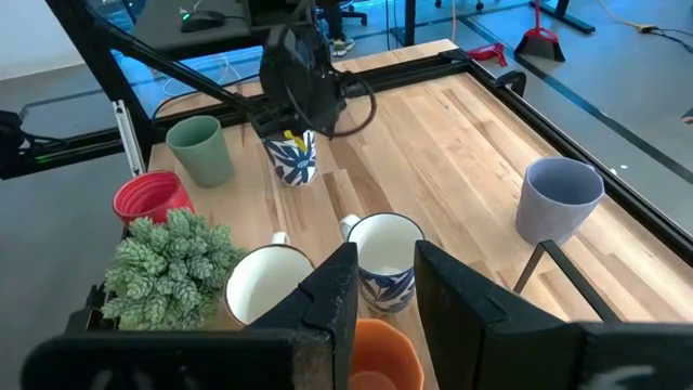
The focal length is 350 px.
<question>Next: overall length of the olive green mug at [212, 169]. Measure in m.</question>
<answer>approx. 0.123 m</answer>
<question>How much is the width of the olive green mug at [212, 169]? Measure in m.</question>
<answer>approx. 0.076 m</answer>
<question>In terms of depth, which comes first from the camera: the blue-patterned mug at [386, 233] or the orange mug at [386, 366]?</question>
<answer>the orange mug</answer>
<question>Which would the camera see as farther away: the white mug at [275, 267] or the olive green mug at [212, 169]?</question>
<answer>the olive green mug</answer>
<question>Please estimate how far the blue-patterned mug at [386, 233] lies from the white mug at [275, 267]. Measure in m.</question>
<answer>approx. 0.129 m</answer>
